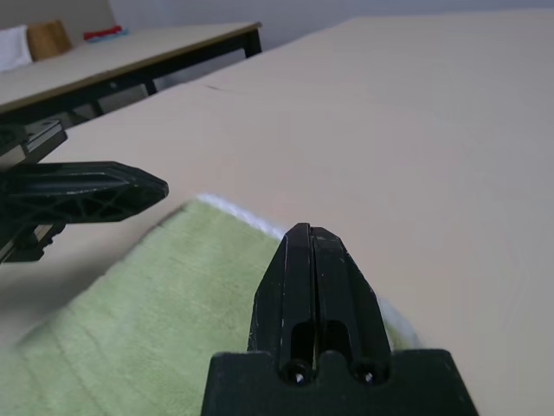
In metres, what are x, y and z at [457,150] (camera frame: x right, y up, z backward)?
(0.171, 0.055, -0.312)

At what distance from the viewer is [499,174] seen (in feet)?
0.90

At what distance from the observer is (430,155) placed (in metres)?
0.31

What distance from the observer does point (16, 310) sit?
22.8cm

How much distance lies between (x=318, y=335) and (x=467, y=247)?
0.18 m

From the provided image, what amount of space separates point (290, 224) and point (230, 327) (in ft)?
0.34

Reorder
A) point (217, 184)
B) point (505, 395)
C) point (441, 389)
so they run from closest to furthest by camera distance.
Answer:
point (441, 389) → point (505, 395) → point (217, 184)

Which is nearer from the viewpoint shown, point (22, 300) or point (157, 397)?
point (157, 397)

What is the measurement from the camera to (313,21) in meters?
1.11

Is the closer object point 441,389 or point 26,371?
point 441,389

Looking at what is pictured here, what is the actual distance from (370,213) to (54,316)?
22.7 cm

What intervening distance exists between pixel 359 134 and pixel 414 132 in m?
0.06

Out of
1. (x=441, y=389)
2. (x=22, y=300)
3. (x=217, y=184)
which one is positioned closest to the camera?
(x=441, y=389)

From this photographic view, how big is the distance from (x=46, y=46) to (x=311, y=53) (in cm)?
138.7

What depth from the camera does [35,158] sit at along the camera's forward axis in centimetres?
19.1

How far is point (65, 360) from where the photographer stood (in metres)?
0.20

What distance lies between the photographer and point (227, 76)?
671 millimetres

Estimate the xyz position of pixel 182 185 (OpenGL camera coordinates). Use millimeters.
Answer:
(-87, 23, -330)

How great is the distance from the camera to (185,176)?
1.133 feet

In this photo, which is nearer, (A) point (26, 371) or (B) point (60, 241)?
(A) point (26, 371)

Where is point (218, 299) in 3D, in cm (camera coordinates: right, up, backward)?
(-3.0, -5.0, -19.0)

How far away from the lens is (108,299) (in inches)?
8.68

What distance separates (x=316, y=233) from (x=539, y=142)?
11.99 inches
